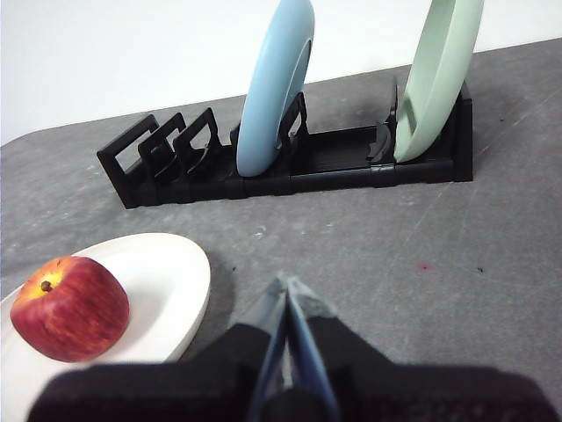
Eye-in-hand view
the yellow plate seen at 168,273-the plate rack seen at 334,168 closer to camera: The yellow plate
distance from camera to the spot at 505,267: 28 centimeters
viewer distance to the spot at 481,190: 35 centimeters
depth of the spot at 263,277: 33 centimeters
farthest of the spot at 392,130 and the spot at 19,212: The spot at 19,212
the spot at 167,290 distance from lens: 34 centimeters
the yellow plate seen at 168,273 to the plate rack seen at 334,168 dist: 21 centimeters
